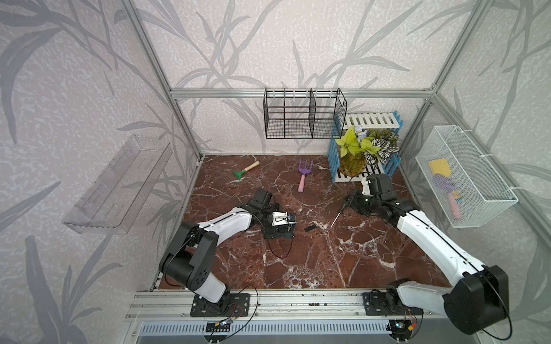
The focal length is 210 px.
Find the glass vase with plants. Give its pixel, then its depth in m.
(360, 149), 0.922 m
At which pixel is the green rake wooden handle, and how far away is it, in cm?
(238, 174), 113.3 cm
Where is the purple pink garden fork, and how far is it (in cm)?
(304, 170), 115.5 cm
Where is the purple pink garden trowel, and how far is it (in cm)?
(440, 180), 89.4 cm
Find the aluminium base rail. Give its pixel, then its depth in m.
(162, 305), 0.764 m
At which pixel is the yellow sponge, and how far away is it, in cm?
(442, 168), 86.0 cm
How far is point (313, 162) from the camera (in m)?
1.184
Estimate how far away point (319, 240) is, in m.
0.909
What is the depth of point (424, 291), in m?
0.552
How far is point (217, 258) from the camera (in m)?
0.859
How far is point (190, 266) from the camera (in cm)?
45.2
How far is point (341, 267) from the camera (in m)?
0.837
